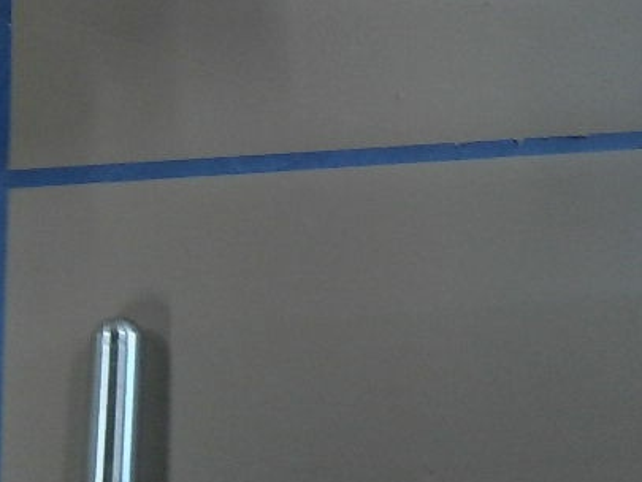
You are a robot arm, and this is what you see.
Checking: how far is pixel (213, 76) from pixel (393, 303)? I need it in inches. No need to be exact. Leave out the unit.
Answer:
6
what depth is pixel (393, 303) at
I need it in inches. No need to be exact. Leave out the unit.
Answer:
14
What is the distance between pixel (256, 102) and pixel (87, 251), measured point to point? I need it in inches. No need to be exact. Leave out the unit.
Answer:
4
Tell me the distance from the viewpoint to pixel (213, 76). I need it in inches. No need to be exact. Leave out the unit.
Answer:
15
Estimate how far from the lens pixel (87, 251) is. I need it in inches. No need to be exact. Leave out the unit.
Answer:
14
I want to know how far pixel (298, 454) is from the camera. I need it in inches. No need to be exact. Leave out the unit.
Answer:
14
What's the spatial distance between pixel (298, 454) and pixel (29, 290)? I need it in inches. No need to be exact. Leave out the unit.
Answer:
6
